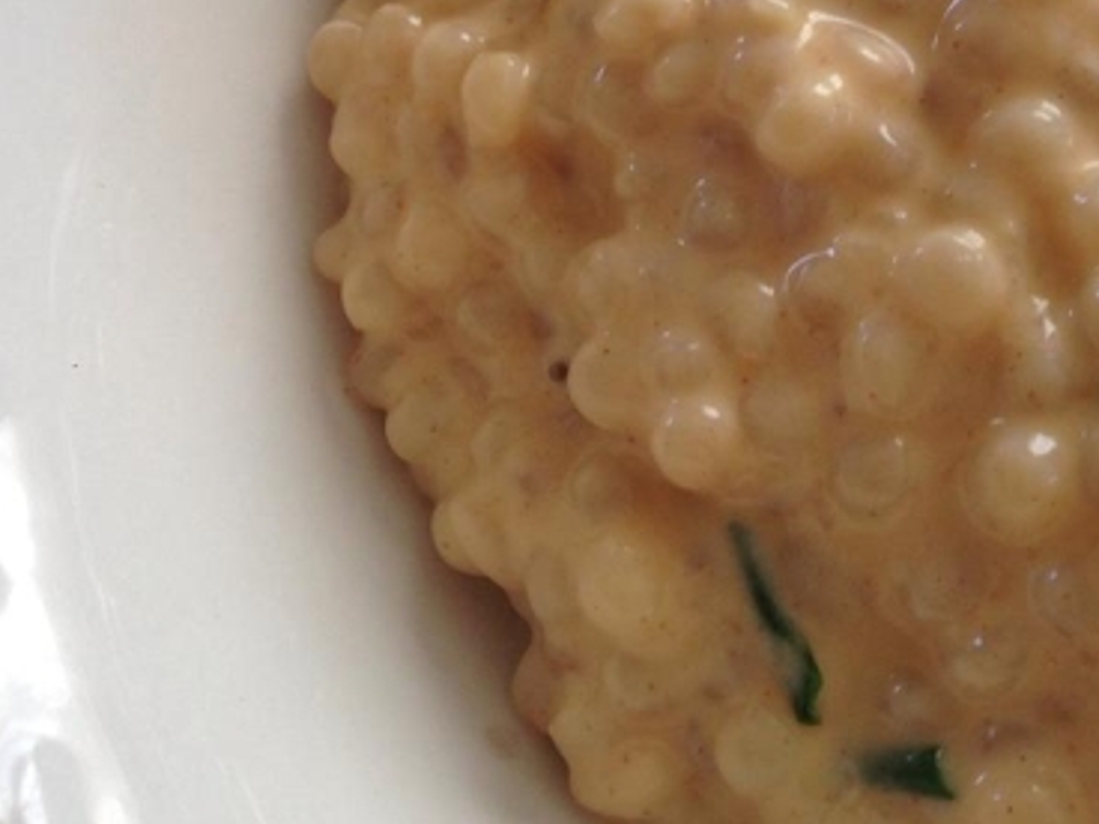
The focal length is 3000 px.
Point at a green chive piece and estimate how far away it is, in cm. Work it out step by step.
Pixel: (777, 631)
Endpoints: (736, 523), (816, 726)
Size in pixels = √((816 − 736)² + (726 − 523)²) = 218 px
Actual size ≈ 1.6 cm
Distance from the camera = focal length × actual size / size in pixels = 3000 × 1.6 / 218 = 22.0 cm
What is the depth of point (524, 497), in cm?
22.9
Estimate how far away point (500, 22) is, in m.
0.242
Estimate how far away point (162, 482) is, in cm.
22.7
